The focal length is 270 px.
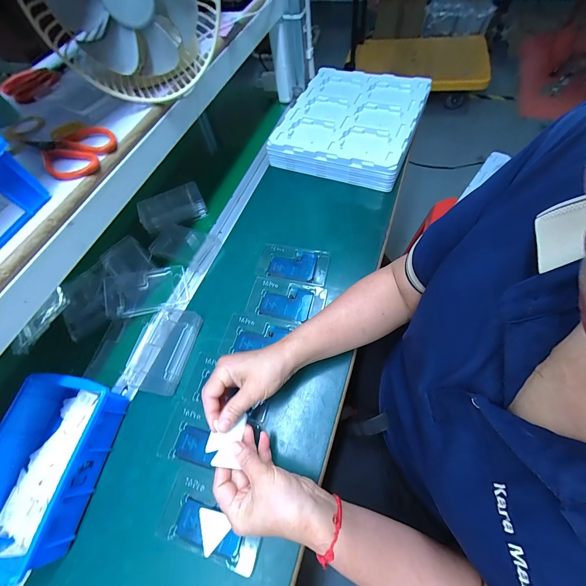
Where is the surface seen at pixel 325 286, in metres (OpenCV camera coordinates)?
(0.056, -0.010, 0.475)

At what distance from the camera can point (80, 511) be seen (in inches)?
13.37

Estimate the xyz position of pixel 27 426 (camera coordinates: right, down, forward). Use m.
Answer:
(-0.378, 0.191, 0.390)

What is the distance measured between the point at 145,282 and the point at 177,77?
1.048 feet

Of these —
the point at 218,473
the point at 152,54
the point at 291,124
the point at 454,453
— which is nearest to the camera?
the point at 454,453

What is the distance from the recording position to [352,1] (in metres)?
1.518

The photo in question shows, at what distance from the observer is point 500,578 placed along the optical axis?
7.52 inches

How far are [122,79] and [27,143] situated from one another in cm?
14.6

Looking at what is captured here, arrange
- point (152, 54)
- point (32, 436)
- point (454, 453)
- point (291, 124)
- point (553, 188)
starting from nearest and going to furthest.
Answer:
point (553, 188) < point (454, 453) < point (152, 54) < point (32, 436) < point (291, 124)

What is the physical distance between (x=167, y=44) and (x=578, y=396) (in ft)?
1.748

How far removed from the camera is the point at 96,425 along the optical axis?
359 mm

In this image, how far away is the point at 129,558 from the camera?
330 millimetres

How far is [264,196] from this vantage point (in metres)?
0.604

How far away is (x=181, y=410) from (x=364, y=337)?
0.932ft

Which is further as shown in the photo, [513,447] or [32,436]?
[32,436]

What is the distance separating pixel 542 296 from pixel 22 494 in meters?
0.603

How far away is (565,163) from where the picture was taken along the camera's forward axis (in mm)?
187

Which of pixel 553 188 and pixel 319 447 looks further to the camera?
pixel 319 447

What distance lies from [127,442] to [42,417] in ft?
0.440

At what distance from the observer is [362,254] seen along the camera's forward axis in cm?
50.3

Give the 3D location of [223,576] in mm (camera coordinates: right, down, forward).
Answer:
(-79, 324, 314)

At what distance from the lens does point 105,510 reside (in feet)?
1.178

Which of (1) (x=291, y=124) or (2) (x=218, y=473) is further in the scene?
(1) (x=291, y=124)
